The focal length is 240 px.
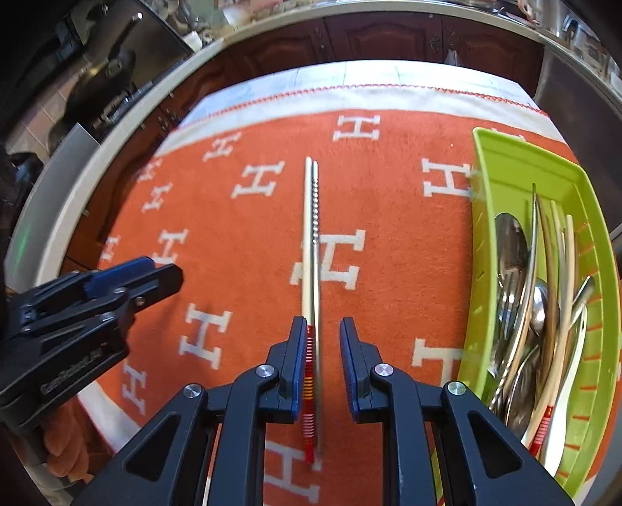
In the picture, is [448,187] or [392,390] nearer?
[392,390]

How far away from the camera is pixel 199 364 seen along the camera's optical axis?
154 mm

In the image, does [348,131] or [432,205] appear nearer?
[432,205]

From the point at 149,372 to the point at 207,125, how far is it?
35.9cm

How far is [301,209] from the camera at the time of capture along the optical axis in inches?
7.25

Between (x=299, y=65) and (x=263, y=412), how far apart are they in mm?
903

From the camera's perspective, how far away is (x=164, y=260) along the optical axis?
20.6 cm

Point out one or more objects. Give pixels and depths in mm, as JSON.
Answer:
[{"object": "green utensil tray", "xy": [505, 183], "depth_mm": 146}, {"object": "orange H-patterned blanket", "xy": [241, 241], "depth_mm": 187}]

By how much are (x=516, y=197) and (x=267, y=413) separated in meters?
0.22

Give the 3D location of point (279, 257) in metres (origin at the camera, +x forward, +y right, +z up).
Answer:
(0.172, -0.031, 0.007)

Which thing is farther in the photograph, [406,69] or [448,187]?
[406,69]

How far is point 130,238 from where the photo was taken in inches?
9.61

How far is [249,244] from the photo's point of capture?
18.3 centimetres

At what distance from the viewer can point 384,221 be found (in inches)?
6.42

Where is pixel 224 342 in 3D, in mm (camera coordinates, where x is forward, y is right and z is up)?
(156, -71, -55)

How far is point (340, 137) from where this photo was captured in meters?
0.21

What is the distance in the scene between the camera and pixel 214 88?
54.0 cm

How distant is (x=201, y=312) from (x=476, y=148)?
236 mm
